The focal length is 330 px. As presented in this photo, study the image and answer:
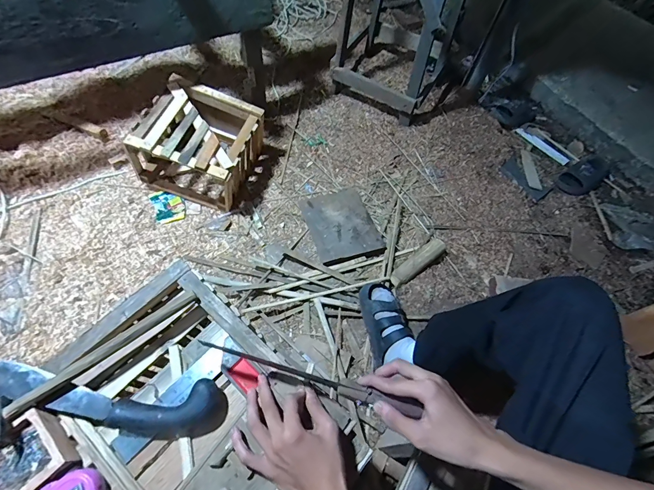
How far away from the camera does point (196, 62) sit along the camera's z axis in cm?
134.7

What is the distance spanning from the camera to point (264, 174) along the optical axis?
1.190 meters

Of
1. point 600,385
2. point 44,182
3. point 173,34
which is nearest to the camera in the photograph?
point 600,385

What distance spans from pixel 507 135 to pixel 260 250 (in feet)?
4.010

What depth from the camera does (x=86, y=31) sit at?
0.788 metres

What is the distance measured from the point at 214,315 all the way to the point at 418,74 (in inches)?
44.91

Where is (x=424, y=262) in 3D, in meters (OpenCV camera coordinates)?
(0.293, 0.053, 0.996)

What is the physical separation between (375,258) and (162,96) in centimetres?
81.1

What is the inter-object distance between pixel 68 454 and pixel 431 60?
1716 millimetres

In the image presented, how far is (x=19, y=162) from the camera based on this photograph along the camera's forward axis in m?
1.014

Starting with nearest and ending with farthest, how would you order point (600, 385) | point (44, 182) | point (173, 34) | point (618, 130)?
point (600, 385)
point (173, 34)
point (44, 182)
point (618, 130)

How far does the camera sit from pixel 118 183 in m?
1.098

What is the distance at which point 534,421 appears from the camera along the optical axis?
1.434 feet

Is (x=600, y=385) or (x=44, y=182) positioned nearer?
(x=600, y=385)

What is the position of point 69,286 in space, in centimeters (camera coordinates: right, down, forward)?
(-72.2, 11.6, 92.7)

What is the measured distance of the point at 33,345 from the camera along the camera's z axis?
84.6cm

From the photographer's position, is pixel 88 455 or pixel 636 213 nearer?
pixel 88 455

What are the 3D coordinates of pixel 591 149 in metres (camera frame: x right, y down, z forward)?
(1.184, -0.426, 1.477)

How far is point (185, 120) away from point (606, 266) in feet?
4.746

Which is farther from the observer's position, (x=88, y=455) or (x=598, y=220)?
(x=598, y=220)

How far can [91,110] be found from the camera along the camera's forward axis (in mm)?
1147

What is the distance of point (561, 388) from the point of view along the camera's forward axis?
44.6cm

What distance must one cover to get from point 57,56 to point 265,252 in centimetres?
71.5
